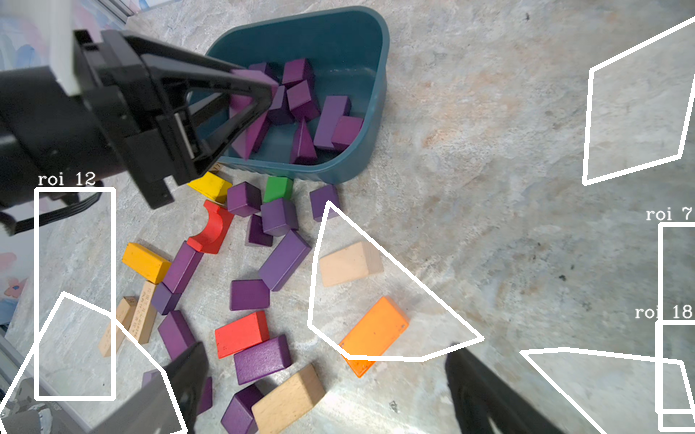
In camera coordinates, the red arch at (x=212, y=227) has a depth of 0.33 m.
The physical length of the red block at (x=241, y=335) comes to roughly 0.06 m.
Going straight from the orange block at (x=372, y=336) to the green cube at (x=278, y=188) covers 0.18 m.
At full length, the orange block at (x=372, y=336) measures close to 0.07 m.
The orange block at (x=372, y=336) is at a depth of 0.21 m.
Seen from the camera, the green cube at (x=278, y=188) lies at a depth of 0.30 m.
